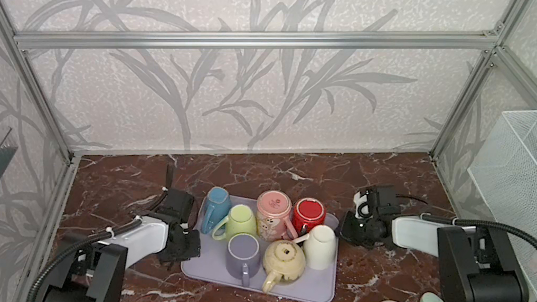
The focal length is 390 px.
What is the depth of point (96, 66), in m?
1.044
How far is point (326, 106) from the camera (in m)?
1.161
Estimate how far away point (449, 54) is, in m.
1.029
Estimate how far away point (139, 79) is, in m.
1.078
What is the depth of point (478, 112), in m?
1.090
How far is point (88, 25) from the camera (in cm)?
95.6
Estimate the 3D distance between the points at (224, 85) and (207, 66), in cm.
7.5
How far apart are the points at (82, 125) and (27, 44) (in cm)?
29.1
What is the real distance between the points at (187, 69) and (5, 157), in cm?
51.2
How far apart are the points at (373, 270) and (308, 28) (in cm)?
62.8
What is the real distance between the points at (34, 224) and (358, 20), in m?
1.023
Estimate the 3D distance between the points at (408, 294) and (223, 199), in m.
0.507
